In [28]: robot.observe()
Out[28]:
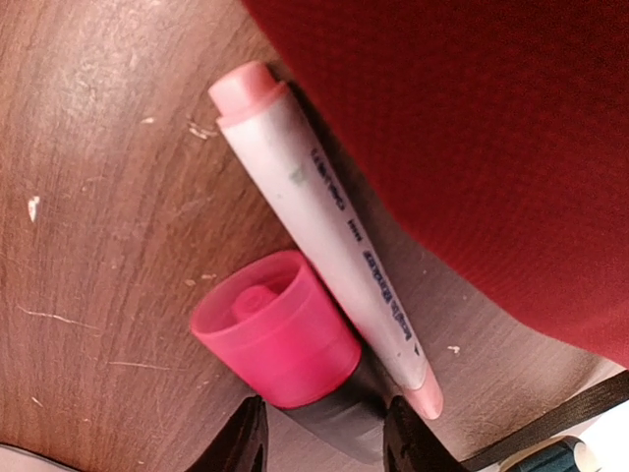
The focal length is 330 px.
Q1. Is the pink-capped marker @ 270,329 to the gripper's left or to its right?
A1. Left

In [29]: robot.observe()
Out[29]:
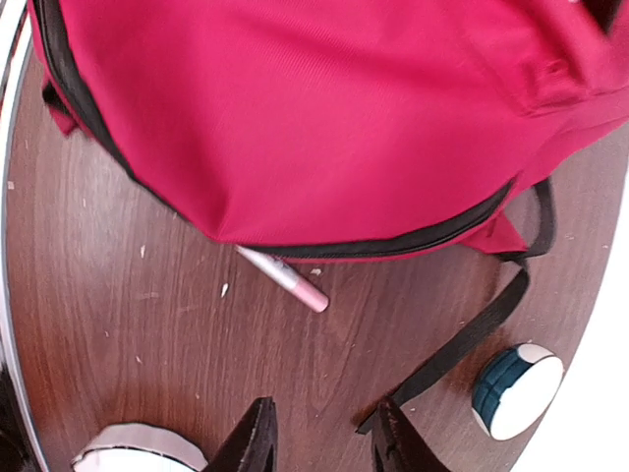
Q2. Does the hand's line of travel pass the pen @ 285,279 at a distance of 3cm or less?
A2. No

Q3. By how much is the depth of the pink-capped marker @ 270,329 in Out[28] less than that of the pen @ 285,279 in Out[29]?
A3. 17.2cm

